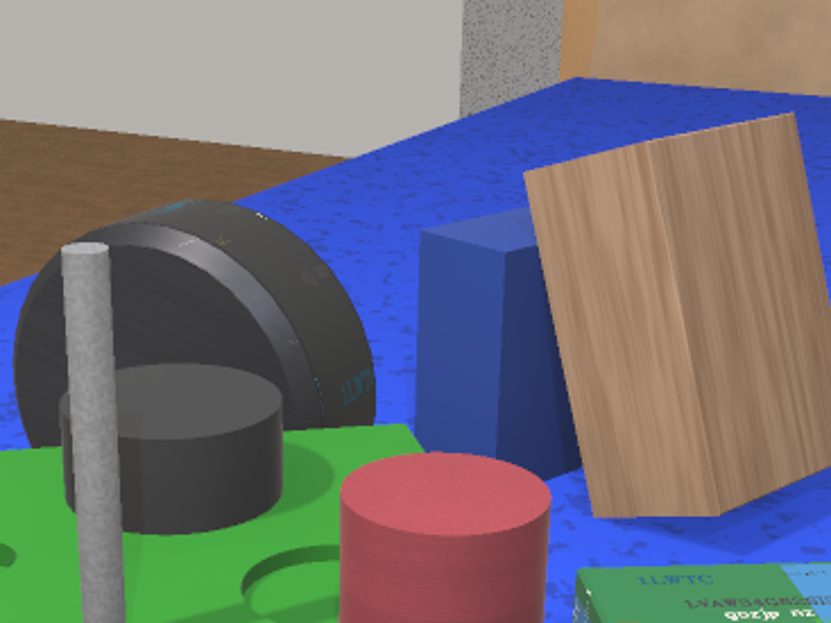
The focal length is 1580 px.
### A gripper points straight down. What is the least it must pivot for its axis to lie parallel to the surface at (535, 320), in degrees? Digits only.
0

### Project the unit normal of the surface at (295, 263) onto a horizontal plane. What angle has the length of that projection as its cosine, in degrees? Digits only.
51

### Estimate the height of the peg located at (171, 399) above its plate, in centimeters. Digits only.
1.8

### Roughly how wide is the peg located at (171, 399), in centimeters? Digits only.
4.2

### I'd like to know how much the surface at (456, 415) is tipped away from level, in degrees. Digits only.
90

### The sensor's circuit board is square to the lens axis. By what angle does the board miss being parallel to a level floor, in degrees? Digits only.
73

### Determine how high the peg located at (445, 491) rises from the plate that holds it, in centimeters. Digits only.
3.4

